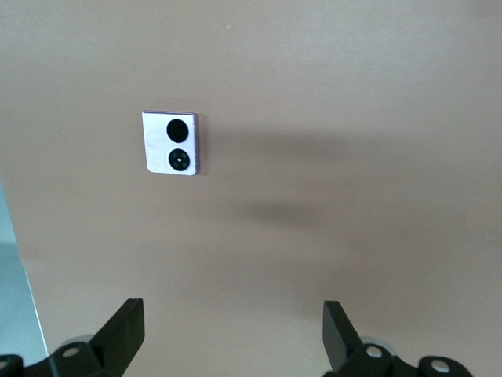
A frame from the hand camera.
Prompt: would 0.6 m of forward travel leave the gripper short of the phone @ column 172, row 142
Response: no

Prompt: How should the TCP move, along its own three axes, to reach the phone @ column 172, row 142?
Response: left 0.098 m, up 0.107 m, forward 0.253 m

